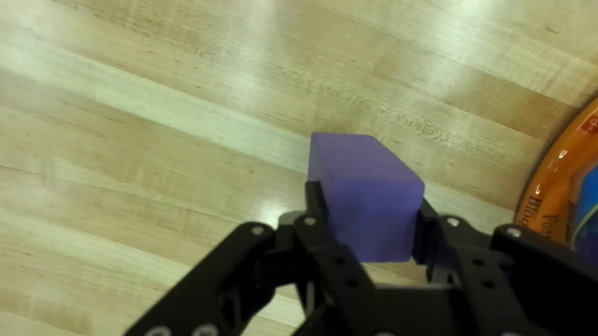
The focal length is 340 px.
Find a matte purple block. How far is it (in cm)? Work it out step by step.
Location: (372, 188)
Edge pixels: (325, 196), (422, 201)
Apparent span = √((422 - 325)² + (201 - 196)²) = 97 px
Real span ≈ 3.9 cm
Depth = focal length · real span / apparent span = 340 · 3.9 / 97 = 13.7 cm
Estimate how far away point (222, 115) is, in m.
0.232
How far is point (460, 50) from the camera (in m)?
0.212
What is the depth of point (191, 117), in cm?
23.3
